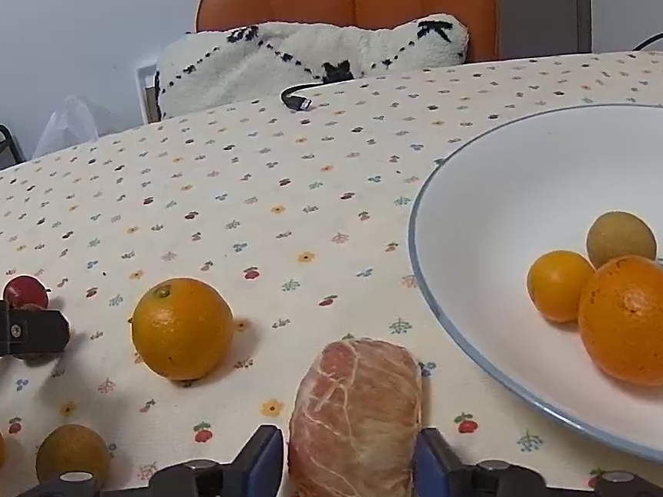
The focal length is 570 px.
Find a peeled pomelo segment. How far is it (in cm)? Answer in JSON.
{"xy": [355, 436], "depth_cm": 13.3}
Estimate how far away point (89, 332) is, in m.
0.251
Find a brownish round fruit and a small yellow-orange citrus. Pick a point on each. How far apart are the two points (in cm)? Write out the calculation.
Brownish round fruit: pixel (620, 238), depth: about 19.7 cm
Small yellow-orange citrus: pixel (560, 275), depth: about 18.7 cm
Offset in the image plane: about 3.3 cm
Depth offset = 19.7 - 18.7 = 1.0 cm
Straight-line distance = sqrt(offset in the image plane^2 + depth offset^2) = sqrt(3.3^2 + 1.0^2) = 3.4 cm
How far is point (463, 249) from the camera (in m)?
0.211
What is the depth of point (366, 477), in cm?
12.9
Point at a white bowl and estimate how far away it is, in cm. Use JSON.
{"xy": [486, 164], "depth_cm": 24.0}
